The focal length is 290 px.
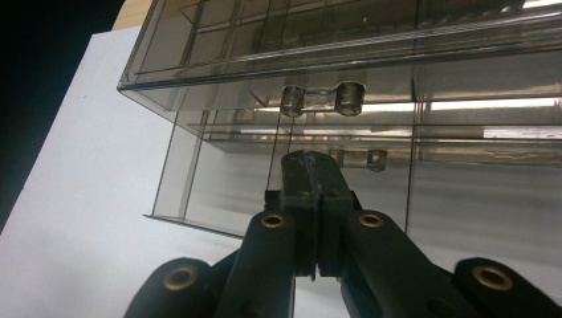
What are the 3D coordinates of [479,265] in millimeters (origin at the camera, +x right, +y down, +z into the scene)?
(40, 22, 58)

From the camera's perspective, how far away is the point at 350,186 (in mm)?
192

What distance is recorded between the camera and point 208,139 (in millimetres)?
209

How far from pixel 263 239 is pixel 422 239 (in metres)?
0.13

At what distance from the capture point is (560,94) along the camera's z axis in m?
0.10

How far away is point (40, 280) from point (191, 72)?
318mm

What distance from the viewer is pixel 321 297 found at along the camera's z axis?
0.18 m

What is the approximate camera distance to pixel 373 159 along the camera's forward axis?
16.8 centimetres

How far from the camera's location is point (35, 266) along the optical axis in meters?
0.32

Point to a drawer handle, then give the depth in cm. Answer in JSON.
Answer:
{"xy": [361, 159], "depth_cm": 17.2}

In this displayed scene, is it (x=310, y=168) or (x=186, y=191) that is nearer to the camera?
(x=310, y=168)

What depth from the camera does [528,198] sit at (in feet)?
0.49

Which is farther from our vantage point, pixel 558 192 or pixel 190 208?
pixel 190 208

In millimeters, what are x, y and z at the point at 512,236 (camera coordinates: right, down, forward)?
(119, 40, 147)

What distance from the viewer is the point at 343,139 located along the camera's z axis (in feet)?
0.55

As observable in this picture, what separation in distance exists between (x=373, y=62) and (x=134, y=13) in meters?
0.45

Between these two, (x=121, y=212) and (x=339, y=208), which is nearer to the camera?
(x=339, y=208)

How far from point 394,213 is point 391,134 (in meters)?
0.05
